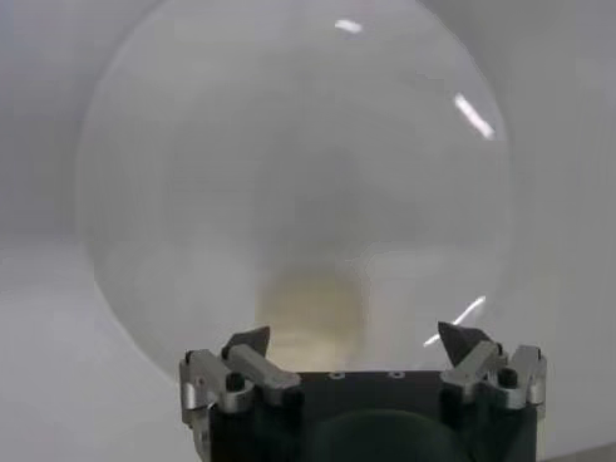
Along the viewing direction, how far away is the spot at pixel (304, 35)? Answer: about 29.0 cm
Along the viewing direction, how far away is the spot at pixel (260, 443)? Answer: about 13.1 cm
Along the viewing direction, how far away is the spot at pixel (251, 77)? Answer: about 28.8 cm
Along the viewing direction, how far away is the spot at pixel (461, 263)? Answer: about 33.7 cm
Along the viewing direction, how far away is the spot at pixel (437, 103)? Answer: about 31.5 cm
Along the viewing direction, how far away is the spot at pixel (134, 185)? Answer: about 27.4 cm
